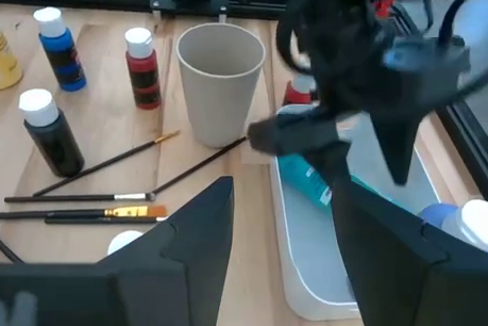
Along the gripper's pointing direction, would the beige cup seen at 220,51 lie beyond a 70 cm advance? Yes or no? no
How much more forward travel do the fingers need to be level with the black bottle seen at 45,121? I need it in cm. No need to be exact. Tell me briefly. 19 cm more.
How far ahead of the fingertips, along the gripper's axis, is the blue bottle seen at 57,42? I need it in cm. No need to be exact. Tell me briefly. About 31 cm.
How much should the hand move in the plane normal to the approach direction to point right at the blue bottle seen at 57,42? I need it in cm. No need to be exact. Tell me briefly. Just 24 cm left and 3 cm up.
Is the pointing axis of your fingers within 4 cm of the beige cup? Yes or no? no
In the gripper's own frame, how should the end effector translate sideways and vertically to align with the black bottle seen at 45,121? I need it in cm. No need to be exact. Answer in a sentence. It's 20 cm left and 3 cm down in the gripper's frame.
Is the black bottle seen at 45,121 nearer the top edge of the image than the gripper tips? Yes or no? Yes.
